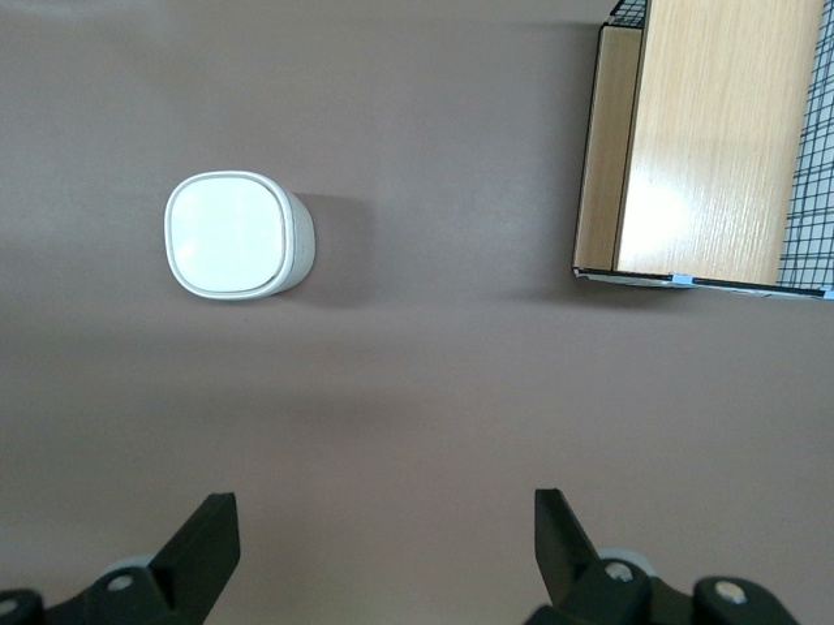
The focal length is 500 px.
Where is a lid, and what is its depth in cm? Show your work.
Position in the image: (224, 215)
Opposite edges: (226, 172), (226, 293)
Size in the image = 293 − 172 = 121 px
Physical size ≈ 12.3 cm
Distance = focal length × physical size ÷ size in the image = 500 × 12.3 ÷ 121 = 50.8 cm
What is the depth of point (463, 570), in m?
0.689
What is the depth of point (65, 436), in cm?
67.9
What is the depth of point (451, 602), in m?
0.694
